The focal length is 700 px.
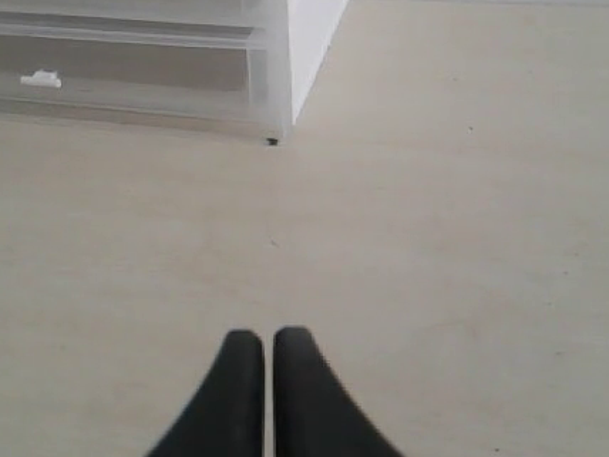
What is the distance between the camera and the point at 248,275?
377 mm

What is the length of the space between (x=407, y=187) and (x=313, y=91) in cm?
13.6

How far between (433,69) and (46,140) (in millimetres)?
295

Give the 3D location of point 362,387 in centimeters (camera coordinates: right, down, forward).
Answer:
(2.5, 7.1, 32.0)

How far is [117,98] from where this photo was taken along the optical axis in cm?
49.0

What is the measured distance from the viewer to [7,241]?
40.5cm

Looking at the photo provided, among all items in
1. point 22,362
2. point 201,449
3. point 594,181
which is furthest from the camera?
point 594,181

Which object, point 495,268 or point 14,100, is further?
point 14,100

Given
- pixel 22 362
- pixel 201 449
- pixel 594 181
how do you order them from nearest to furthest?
pixel 201 449 → pixel 22 362 → pixel 594 181

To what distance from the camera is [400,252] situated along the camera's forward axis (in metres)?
0.39

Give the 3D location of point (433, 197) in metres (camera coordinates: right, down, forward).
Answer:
(0.077, -0.019, 0.423)

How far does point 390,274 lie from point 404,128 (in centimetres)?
14.4

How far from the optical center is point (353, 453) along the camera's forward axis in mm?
81

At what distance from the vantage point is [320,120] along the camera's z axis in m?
0.49

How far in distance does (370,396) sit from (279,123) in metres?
0.22

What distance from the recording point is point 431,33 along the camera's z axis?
59.3 centimetres

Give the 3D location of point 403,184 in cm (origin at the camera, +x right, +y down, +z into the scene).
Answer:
(6.1, -2.7, 43.4)

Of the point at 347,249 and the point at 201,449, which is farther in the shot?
the point at 347,249

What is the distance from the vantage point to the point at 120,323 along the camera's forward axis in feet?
1.16

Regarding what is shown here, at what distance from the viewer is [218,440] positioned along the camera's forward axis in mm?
83

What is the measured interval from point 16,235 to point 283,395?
354mm

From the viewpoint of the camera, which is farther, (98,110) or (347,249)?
(98,110)

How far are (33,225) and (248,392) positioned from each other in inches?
14.04
